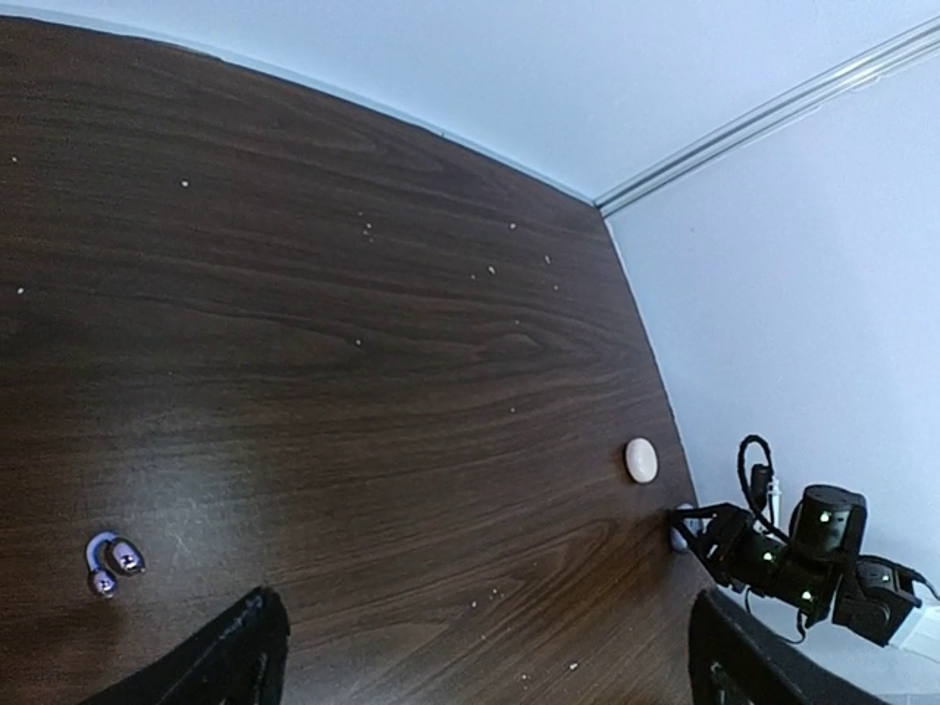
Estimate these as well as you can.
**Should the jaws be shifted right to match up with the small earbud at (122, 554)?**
Nope

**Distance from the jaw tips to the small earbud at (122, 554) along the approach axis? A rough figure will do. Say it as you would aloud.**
Five centimetres

